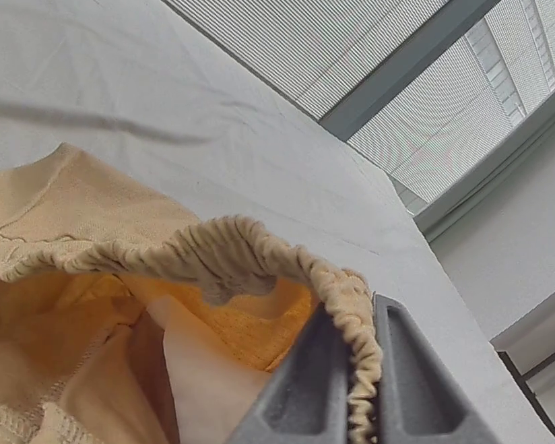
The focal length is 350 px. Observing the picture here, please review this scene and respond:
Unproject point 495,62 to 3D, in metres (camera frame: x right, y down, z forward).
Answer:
(1.108, -0.773, 1.422)

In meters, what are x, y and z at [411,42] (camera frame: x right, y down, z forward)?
(0.579, -0.773, 1.311)

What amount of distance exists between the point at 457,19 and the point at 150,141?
137.1 cm

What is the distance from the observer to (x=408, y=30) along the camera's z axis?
1.284 metres

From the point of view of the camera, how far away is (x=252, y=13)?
42.66 inches

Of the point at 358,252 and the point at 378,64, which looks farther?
the point at 378,64

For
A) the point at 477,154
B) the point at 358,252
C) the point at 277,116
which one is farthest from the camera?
the point at 477,154

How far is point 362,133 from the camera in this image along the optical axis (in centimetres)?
156.4

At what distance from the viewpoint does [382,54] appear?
4.433 ft

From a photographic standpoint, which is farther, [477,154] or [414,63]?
[477,154]

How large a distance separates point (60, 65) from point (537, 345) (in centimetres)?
288.4

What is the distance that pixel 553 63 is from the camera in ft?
5.021

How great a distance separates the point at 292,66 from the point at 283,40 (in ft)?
0.406

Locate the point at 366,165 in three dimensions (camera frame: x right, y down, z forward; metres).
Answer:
(0.408, -0.253, 1.568)

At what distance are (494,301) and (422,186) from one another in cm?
81.5

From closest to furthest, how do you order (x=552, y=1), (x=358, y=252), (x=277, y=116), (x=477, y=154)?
(x=358, y=252) < (x=277, y=116) < (x=552, y=1) < (x=477, y=154)

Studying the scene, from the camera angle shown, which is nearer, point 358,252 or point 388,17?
point 358,252

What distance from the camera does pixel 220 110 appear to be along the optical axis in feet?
2.542

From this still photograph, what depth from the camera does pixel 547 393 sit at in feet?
6.457

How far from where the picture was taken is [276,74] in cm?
130.3

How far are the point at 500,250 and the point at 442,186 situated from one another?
1.794 feet

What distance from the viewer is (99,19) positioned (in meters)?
0.587

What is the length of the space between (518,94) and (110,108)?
2.106 meters
